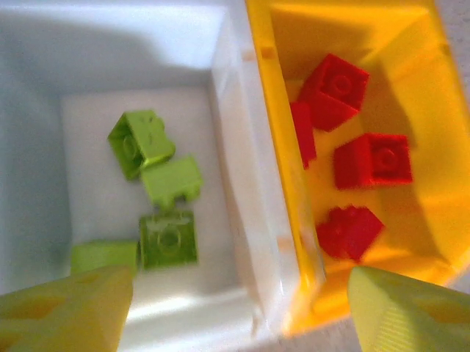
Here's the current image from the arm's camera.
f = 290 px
Suppose the small lime green lego @ (167, 234) slid a tiny bit left within the picture. Would its on-screen distance from the small lime green brick @ (95, 254) grow?
1) yes
2) no
Answer: 2)
After mirroring the image horizontally, which of the two has the smaller x coordinate, the small lime green brick @ (95, 254) or the small lime green lego @ (167, 234)?
1) the small lime green brick
2) the small lime green lego
Answer: 2)
